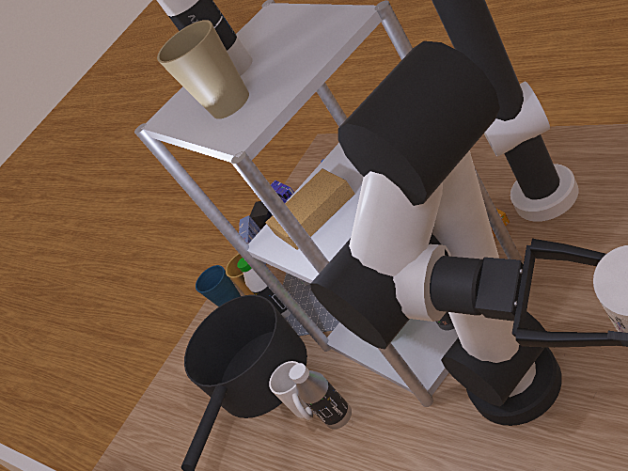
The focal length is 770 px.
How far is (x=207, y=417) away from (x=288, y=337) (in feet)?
0.682

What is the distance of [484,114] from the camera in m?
0.730

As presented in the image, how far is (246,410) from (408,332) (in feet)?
1.070

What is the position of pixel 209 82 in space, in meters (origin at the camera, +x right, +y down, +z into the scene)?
(-0.129, -0.189, 0.962)

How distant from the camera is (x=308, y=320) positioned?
1.386 metres

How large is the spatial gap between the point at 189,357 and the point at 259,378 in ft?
0.561

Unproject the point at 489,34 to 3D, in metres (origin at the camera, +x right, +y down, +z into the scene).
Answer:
(0.261, -0.300, 1.145)

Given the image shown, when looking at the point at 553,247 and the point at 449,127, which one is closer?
the point at 449,127

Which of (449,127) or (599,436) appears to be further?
(599,436)

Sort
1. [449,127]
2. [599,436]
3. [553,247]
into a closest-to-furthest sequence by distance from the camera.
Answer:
1. [449,127]
2. [553,247]
3. [599,436]

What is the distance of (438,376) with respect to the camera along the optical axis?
124.8 cm

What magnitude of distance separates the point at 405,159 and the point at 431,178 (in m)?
0.036

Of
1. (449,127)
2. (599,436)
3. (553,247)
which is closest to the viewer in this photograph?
(449,127)

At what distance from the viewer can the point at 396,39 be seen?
1017 millimetres

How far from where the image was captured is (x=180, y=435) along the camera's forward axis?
1.485 metres

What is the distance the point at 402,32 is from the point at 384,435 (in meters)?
0.633

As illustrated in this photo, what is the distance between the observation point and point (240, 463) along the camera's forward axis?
4.473 ft

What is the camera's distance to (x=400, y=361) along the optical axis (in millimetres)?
1165

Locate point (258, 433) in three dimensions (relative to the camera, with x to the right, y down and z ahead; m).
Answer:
(-0.100, 0.354, 1.388)

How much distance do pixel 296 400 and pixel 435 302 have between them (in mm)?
555

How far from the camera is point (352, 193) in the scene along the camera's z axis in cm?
121.8

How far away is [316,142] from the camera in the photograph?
76.58 inches
